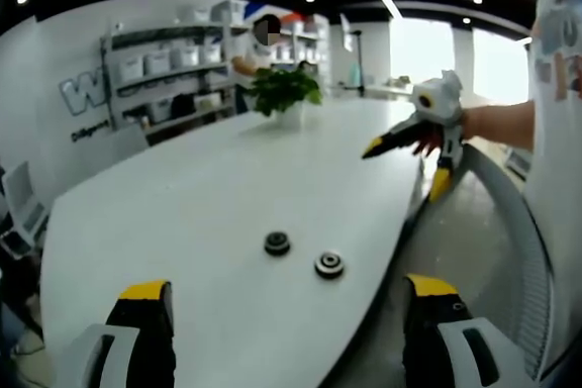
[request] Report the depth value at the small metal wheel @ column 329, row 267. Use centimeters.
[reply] 28.1
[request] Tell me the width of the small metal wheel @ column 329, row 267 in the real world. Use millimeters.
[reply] 39
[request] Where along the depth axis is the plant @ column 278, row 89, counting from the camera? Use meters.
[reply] 0.871
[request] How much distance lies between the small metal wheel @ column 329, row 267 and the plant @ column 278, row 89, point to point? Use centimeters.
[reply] 79.3
